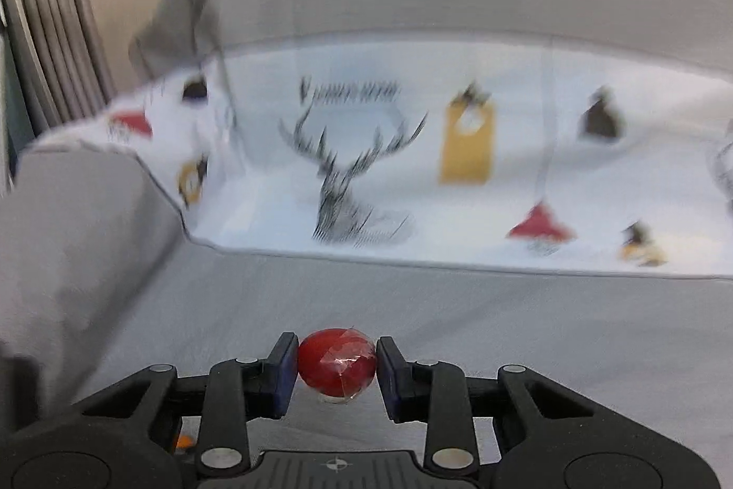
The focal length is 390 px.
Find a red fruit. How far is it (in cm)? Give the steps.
Location: (336, 360)
Opposite edges: (336, 328), (336, 397)
Size in the image = 397 - 328 = 69 px
Real size: about 2.5 cm
Depth = focal length * real size / size in the image = 390 * 2.5 / 69 = 14.1 cm
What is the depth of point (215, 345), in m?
0.364
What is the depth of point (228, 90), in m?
0.517
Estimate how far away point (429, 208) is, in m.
0.465
